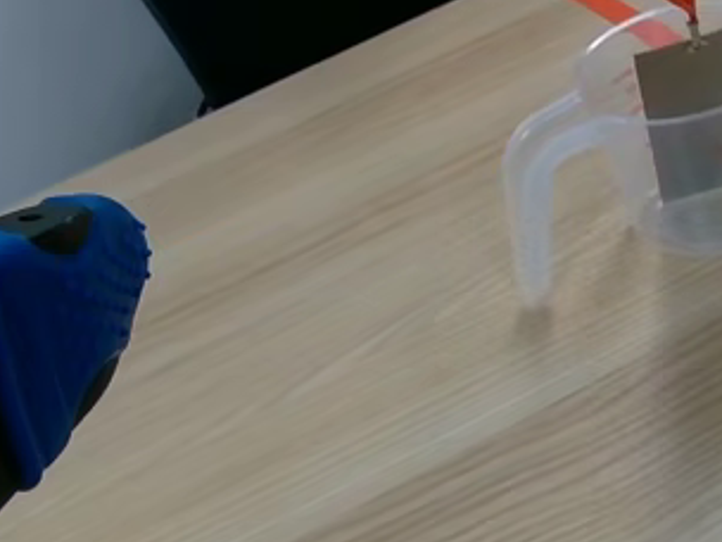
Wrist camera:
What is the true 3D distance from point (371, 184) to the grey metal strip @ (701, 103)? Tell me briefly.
About 237 millimeters.
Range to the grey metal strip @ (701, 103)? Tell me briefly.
Its depth is about 352 millimeters.
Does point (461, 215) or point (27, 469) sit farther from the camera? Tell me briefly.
That's point (461, 215).
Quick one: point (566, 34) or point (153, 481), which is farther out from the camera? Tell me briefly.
That's point (566, 34).
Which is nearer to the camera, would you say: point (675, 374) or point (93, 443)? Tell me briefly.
I'd say point (675, 374).
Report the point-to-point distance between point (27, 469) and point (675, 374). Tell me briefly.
Roughly 316 millimeters.
